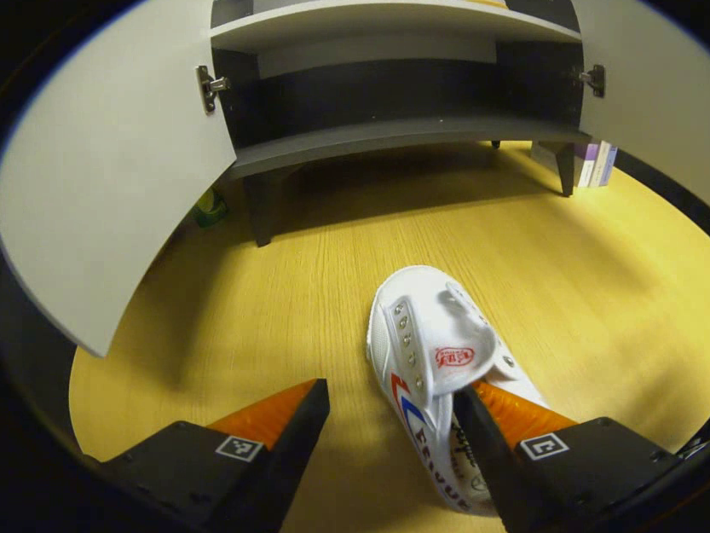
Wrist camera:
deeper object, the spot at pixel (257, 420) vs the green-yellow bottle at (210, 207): the green-yellow bottle at (210, 207)
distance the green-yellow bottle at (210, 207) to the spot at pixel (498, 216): 39.5 centimeters
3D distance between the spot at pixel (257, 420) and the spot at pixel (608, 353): 26.2 centimeters
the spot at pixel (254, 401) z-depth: 18.3 centimeters
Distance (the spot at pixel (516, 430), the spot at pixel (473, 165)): 44.8 centimeters
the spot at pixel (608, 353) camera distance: 14.3 centimeters
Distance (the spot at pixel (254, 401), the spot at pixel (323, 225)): 23.9 centimeters
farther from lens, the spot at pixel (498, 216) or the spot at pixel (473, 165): the spot at pixel (473, 165)
